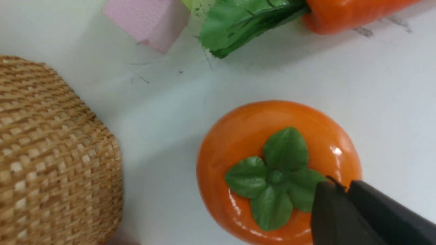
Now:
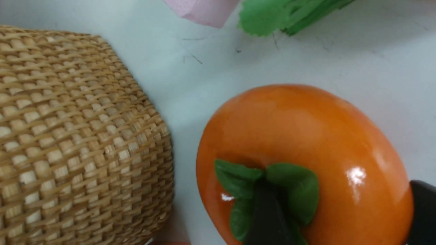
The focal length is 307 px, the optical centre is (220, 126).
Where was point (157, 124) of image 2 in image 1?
[108, 137]
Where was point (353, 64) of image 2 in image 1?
[266, 79]
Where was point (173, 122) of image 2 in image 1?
[122, 135]
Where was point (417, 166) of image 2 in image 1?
hidden
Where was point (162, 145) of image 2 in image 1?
[114, 155]
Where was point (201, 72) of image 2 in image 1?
[148, 90]
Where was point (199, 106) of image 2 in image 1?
[146, 119]
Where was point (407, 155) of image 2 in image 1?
hidden
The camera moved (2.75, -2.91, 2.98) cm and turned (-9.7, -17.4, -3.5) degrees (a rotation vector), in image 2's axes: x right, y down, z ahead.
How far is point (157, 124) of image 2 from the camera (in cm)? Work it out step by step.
Match in image 1: (108, 137)
Lens distortion: small
With the camera's turn undone = (108, 137) rotated by (9.7, 17.4, 3.5) degrees = (207, 82)
Parallax in x = 207 - 157 = 50 px
Pixels from centre = 207 - 220 = -13 px
Depth = (focal length × move right - pixels from centre × move ahead) / parallax = (307 × 2.75 - (-13) × 2.98) / 50 = (844.25 - (-38.74)) / 50 = 882.99 / 50 = 17.7 cm
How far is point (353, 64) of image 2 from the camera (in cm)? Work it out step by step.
Match in image 1: (266, 79)
Lens distortion: small
With the camera's turn undone = (266, 79) rotated by (9.7, 17.4, 3.5) degrees = (379, 22)
Parallax in y = 22 - 64 = -42 px
Pixels from centre = 22 - 126 = -104 px
Depth = (focal length × move down - pixels from centre × move ahead) / parallax = (307 × (-2.91) - (-104) × 2.98) / (-42) = (-893.37 - (-309.92)) / (-42) = -583.45 / (-42) = 13.9 cm
